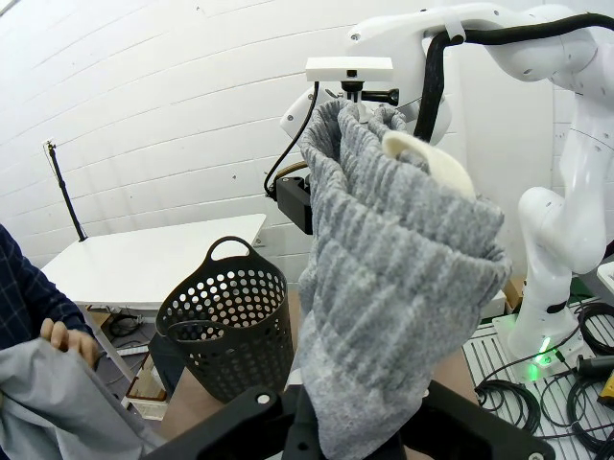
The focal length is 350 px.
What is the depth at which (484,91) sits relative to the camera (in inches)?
54.50

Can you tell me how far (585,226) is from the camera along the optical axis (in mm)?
470

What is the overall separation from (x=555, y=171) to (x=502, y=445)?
198.5 centimetres

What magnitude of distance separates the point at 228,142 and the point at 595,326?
1661 mm

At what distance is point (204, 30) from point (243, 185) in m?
0.809

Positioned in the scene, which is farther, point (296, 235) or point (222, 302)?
point (296, 235)

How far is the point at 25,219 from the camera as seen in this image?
76.64 inches

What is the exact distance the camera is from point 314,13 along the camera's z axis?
4.478 ft

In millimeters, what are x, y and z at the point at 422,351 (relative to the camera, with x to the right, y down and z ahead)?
(26, 25, 70)

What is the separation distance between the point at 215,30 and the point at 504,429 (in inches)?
69.14

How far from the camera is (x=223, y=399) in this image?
0.584 m

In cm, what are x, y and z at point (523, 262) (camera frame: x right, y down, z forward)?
(126.7, 16.1, 173.6)

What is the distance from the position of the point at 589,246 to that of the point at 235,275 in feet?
2.289

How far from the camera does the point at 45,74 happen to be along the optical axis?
1.499 metres

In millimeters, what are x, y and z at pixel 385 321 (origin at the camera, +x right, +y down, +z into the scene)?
(17, 19, 71)

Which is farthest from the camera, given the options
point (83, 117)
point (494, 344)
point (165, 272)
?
point (83, 117)

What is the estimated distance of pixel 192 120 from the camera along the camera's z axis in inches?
62.95

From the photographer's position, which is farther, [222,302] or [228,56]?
[228,56]

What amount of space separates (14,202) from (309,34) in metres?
2.299

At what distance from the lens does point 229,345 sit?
0.495m

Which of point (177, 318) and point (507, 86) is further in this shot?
point (507, 86)

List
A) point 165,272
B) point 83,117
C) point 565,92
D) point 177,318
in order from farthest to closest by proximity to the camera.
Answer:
point 83,117
point 565,92
point 165,272
point 177,318

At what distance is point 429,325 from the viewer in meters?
0.068
